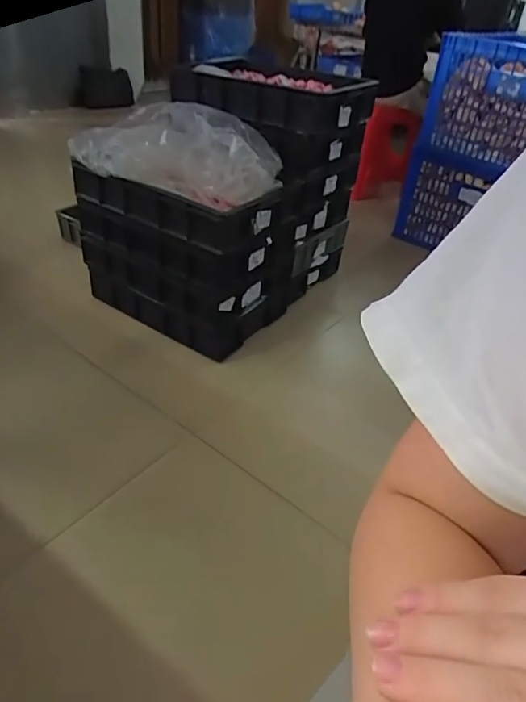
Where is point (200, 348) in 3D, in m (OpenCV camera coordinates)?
(-0.193, -0.006, 1.494)

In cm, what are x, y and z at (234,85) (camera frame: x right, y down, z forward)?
(-8.3, -77.2, 140.3)

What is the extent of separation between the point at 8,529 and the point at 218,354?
2.411ft

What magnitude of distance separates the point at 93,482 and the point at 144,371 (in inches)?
15.80

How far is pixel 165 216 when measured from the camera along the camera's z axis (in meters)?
1.29

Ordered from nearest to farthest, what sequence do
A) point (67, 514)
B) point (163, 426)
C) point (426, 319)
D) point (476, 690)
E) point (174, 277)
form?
1. point (476, 690)
2. point (426, 319)
3. point (67, 514)
4. point (163, 426)
5. point (174, 277)

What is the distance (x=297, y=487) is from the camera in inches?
48.17

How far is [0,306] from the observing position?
1.52 meters

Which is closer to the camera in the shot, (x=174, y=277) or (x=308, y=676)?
(x=308, y=676)

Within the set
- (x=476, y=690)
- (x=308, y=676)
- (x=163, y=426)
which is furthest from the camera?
(x=163, y=426)

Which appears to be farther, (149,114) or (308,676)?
(149,114)

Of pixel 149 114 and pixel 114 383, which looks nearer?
pixel 114 383

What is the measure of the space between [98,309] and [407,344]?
1434 millimetres

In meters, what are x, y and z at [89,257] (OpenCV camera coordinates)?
(-0.536, -0.287, 1.489)

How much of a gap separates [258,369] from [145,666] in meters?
0.90

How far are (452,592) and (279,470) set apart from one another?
1.07m

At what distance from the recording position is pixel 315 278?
6.162ft

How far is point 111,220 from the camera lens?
140.9 centimetres

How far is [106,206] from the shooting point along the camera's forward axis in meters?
1.37

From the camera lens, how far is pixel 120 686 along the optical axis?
74.0 cm

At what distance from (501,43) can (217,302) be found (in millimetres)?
1622

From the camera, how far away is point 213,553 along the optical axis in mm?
844

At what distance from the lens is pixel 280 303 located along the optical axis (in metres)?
1.73
